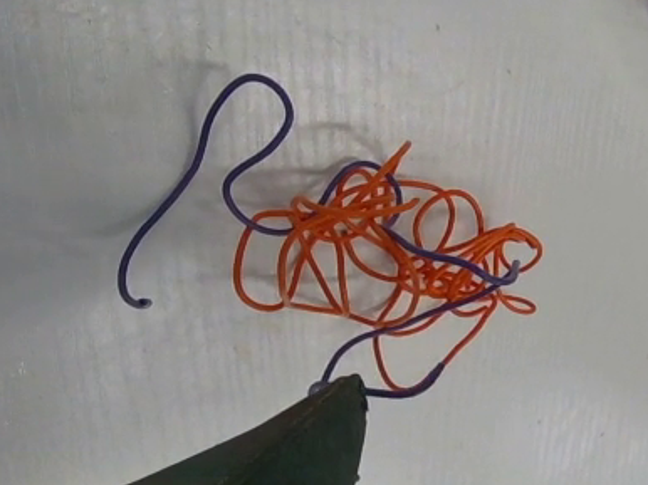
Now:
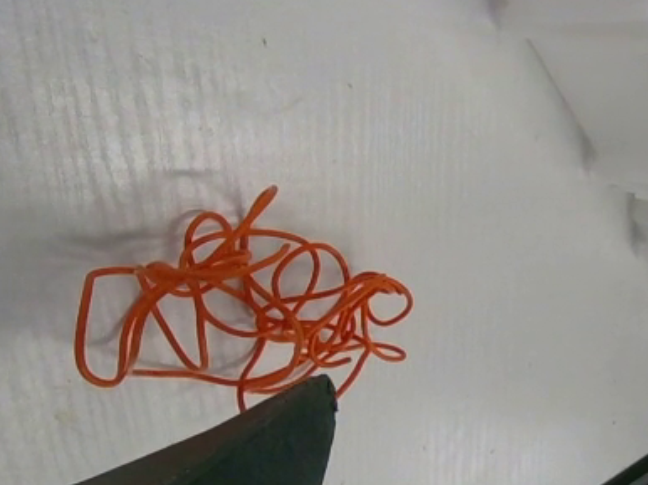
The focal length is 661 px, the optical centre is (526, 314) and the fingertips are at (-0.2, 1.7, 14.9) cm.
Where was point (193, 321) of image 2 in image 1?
[337, 265]
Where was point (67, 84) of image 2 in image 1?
[273, 61]
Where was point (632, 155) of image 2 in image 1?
out of view
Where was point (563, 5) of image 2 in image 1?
out of view
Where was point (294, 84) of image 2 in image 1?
[460, 68]
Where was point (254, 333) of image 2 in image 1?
[394, 278]
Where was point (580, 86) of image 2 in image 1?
out of view
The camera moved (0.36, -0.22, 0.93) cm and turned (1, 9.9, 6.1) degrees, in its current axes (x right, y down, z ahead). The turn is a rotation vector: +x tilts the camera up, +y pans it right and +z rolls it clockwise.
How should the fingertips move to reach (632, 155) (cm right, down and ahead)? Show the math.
Match in image 1: out of view, so can't triangulate
Depth by eye ≈ 29.0 cm
Right of the camera = (x − centre x) × depth / focal length = (632 − 526) × 29.0 / 661 = 4.7 cm
Down from the camera = (y − centre y) × depth / focal length = (155 − 314) × 29.0 / 661 = -7.0 cm
From the fingertips = (right, down, depth) − fingertips = (4.7, -7.0, 29.0) − (-0.2, 1.7, 14.9) = (4.9, -8.7, 14.1) cm
If I closed now, would that point be between the fingertips? no
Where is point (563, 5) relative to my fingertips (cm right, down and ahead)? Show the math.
Match in image 1: out of view, so can't triangulate
Depth by eye ≈ 22.4 cm
Right of the camera = (x − centre x) × depth / focal length = (563 − 526) × 22.4 / 661 = 1.3 cm
Down from the camera = (y − centre y) × depth / focal length = (5 − 314) × 22.4 / 661 = -10.5 cm
From the fingertips = (right, down, depth) − fingertips = (1.3, -10.5, 22.4) − (-0.2, 1.7, 14.9) = (1.5, -12.2, 7.5) cm
If I closed now, would that point be between the fingertips? no
